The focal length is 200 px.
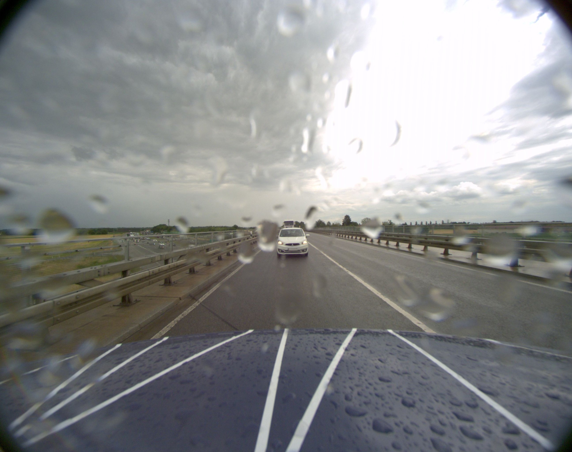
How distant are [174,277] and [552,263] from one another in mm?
9608

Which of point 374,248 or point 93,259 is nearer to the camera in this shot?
point 93,259

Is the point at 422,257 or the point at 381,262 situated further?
the point at 422,257

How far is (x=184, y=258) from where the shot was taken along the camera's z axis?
236 inches

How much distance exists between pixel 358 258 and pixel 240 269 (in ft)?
18.6

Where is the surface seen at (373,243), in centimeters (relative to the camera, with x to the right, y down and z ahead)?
(701, 123, 1629)

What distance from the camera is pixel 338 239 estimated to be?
75.6ft

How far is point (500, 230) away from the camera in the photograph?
9.63m

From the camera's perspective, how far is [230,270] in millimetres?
7900

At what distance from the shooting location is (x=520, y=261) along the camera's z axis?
18.9ft

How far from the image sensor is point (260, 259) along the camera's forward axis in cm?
1034

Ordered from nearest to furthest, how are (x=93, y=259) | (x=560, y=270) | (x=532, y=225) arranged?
(x=93, y=259)
(x=560, y=270)
(x=532, y=225)

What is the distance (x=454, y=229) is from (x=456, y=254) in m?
3.77

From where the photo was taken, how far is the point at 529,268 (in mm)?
6410

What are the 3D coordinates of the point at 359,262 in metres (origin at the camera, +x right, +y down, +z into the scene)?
(3.17, 1.50, 8.77)

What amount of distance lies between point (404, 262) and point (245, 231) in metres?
14.0

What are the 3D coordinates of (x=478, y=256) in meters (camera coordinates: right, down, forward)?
(6.77, 1.00, 7.08)

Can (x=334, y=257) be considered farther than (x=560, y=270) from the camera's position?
Yes

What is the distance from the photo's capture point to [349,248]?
13954 mm

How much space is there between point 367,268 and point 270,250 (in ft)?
26.0

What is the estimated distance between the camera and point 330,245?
16.7 m

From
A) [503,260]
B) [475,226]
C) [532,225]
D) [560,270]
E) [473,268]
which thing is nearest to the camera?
[560,270]

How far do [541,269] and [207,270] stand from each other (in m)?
11.0
